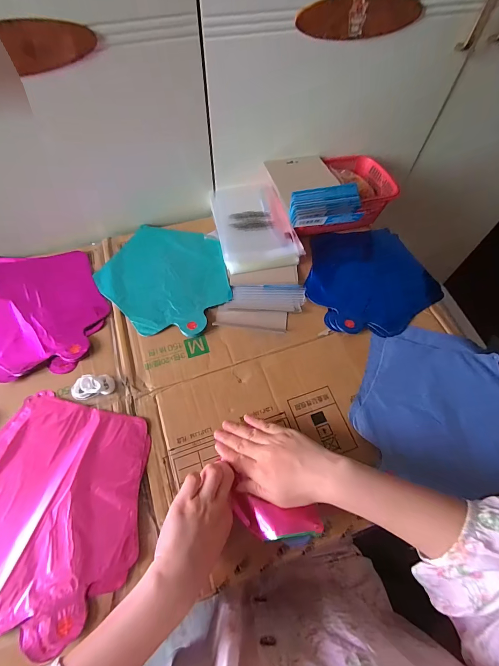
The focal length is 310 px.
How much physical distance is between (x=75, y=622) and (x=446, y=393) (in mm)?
535

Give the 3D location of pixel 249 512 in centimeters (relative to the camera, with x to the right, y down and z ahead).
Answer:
(0.0, 21.2, 37.1)

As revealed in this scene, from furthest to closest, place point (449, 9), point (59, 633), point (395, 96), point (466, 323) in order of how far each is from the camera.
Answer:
point (466, 323) > point (395, 96) > point (449, 9) > point (59, 633)

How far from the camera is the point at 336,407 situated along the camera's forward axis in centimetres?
44.6

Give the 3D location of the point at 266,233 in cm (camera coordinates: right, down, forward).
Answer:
(3.2, -18.2, 57.7)

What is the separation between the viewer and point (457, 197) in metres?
1.214

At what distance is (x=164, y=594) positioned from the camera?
11.09 inches

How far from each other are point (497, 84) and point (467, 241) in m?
0.498

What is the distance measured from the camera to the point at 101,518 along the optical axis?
367 mm

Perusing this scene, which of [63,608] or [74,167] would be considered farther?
[74,167]

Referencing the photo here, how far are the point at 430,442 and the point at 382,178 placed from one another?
19.66 inches

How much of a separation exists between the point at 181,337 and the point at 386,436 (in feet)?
1.075

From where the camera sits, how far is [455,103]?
43.01 inches

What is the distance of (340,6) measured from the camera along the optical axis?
43.7 cm

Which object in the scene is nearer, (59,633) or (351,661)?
(351,661)

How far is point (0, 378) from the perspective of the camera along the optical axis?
1.474 ft

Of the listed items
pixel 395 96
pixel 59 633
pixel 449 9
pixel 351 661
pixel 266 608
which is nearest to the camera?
pixel 351 661

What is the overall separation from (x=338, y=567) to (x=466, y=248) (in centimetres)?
127.9

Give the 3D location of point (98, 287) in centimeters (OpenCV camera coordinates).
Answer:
(-26.0, -7.9, 54.0)

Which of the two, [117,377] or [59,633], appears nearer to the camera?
[59,633]

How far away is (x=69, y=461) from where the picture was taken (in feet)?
1.308

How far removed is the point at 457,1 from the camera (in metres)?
0.496

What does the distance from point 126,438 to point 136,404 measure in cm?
4.7
